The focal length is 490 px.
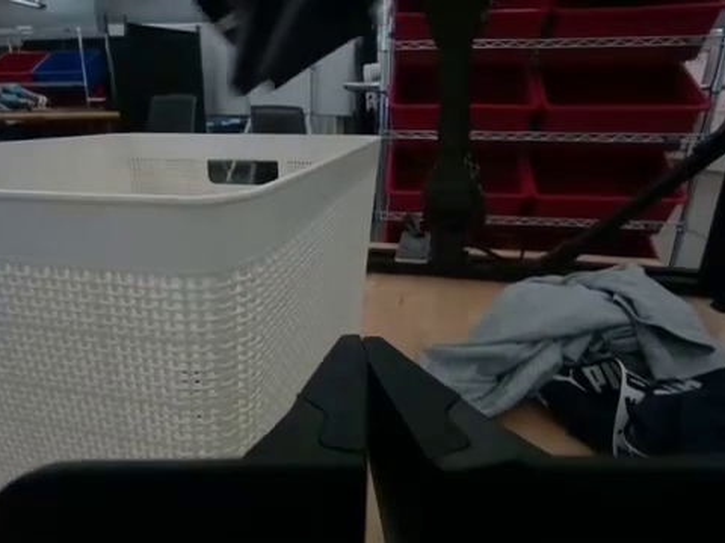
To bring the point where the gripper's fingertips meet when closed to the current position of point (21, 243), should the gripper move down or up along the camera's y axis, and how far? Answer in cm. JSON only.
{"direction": "up", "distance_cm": 2.9}

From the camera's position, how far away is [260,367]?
18.8cm

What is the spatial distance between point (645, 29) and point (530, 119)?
1.460 ft

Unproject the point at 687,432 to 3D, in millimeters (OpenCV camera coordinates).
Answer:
(215, 107, 337)

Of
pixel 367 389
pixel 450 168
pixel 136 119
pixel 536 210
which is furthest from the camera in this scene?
pixel 136 119

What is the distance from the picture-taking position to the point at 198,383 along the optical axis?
16.9 cm

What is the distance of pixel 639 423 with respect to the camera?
1.146 feet

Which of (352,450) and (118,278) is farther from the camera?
(118,278)

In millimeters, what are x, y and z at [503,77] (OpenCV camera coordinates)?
(536, -743, 1915)

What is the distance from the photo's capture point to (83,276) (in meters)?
0.16

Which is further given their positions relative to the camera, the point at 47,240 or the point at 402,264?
the point at 402,264

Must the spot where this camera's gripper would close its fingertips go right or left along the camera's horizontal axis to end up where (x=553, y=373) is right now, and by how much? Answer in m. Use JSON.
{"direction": "right", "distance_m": 0.160}

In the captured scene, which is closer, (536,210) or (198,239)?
(198,239)

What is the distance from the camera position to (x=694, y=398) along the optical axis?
355mm

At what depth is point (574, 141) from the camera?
1761 mm

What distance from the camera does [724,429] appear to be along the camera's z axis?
339 millimetres

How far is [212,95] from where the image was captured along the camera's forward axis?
474.3 cm

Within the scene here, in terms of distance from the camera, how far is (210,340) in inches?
6.42

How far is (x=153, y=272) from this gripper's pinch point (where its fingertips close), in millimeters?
85

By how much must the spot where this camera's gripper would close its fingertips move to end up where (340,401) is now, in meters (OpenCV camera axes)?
(-0.005, 0.000, -0.036)

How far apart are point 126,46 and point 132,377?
15.809 ft

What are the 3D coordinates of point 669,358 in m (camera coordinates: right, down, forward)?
(0.271, 0.077, 0.450)

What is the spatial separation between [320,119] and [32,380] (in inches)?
174.74

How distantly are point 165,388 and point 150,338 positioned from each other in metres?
0.02

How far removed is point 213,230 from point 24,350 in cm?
9.0

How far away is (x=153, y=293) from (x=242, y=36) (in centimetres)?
17.3

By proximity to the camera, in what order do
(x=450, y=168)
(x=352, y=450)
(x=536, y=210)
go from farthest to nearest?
1. (x=536, y=210)
2. (x=450, y=168)
3. (x=352, y=450)
